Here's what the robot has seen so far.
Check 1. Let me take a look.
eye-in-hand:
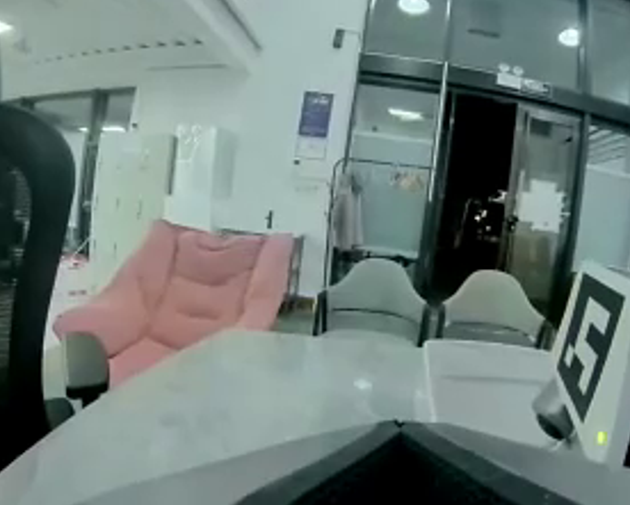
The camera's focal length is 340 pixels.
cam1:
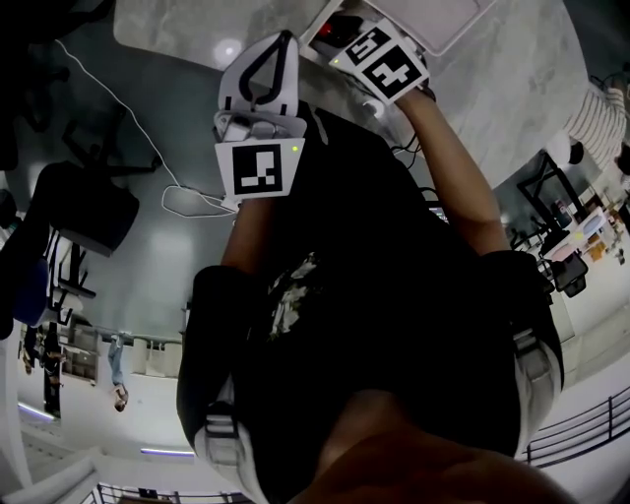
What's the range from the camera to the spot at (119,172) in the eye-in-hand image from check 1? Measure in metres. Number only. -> 3.60
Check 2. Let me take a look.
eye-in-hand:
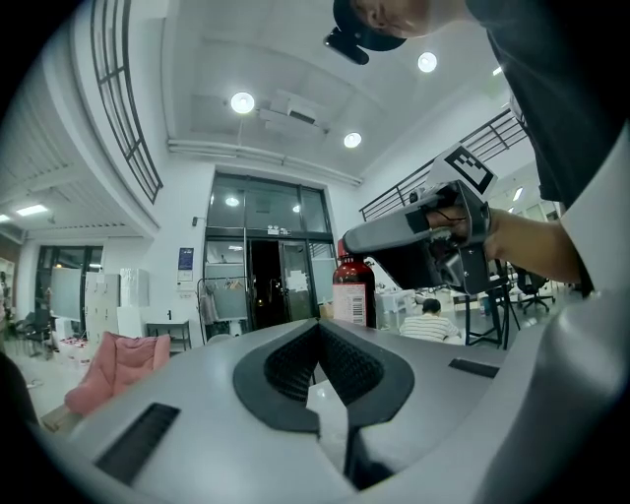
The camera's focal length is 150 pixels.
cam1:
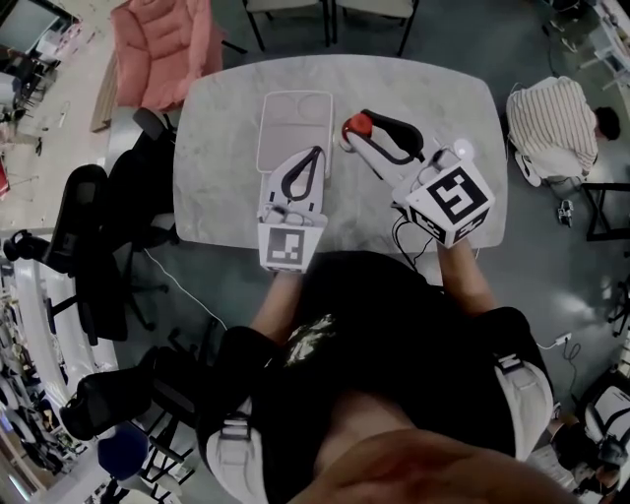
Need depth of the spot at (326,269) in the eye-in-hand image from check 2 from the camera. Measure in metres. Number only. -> 4.76
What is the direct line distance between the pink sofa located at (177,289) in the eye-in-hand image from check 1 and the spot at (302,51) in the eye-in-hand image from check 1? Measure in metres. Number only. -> 3.17
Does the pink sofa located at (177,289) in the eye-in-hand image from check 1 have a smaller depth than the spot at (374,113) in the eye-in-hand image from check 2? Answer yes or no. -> Yes
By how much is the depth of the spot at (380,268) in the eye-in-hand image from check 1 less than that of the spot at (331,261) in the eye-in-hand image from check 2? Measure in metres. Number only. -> 3.09
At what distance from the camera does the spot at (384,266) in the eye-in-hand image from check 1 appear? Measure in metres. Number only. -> 1.85
